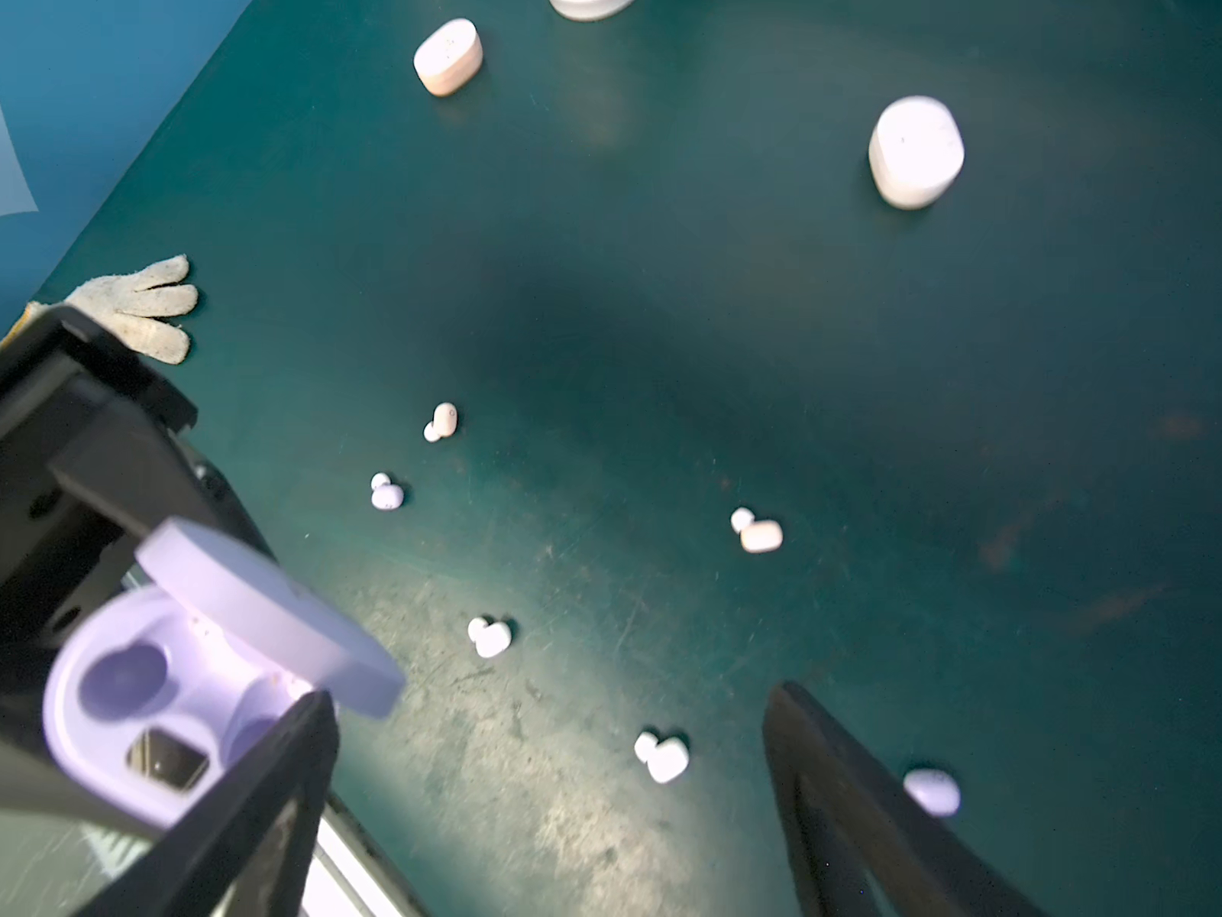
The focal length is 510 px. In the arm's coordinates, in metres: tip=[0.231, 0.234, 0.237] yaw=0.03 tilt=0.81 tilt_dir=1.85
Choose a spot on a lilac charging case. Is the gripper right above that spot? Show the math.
Lilac charging case: pixel (196, 657)
Where the gripper would land: (629, 631)
Error right in the image ≈ -0.068 m
Error up in the image ≈ 0.009 m (measured parallel to the ground, though from here the point appears below the landing spot)
Image right, in the arm's axes = (cos(yaw), sin(yaw)) = (cos(0.03), sin(0.03)) = (1.000, 0.030)
Image up, in the arm's axes = (-sin(yaw), cos(yaw)) = (-0.030, 1.000)
Move = error right * image right + error up * image up = -0.068 * (1.000, 0.030) + 0.009 * (-0.030, 1.000) = (-0.068, 0.007) m
New position = tip + move = (0.231, 0.234) + (-0.068, 0.007) = (0.163, 0.241) m
Length of the move = sqrt((-0.068)^2 + 0.007^2) = 0.068 m
Lined up (within 0.02 m)? 0.068 >= 0.02, so no
